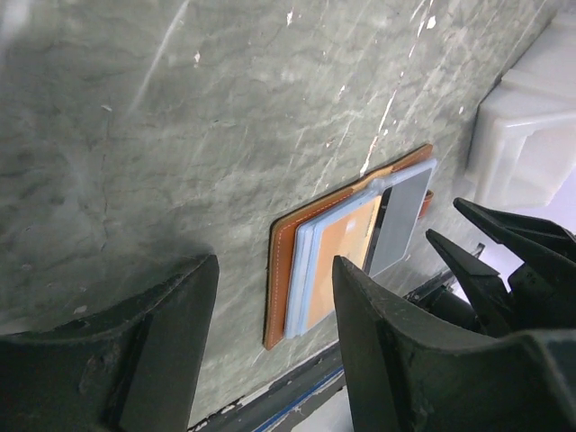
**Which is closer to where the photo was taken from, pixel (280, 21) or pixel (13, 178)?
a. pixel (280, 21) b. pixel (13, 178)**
b. pixel (13, 178)

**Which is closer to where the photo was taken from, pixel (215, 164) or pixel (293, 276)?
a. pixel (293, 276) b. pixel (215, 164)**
b. pixel (215, 164)

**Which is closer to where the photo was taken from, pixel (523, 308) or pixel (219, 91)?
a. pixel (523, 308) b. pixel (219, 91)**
b. pixel (219, 91)

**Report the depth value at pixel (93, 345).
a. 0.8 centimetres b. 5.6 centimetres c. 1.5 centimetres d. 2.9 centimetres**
b. 5.6 centimetres

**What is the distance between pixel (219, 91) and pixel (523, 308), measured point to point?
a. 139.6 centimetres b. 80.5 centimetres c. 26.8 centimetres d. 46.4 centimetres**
c. 26.8 centimetres

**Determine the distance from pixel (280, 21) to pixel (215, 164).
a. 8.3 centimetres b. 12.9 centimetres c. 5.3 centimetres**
c. 5.3 centimetres

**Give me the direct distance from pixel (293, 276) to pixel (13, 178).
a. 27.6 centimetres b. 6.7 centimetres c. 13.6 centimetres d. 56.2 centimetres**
c. 13.6 centimetres

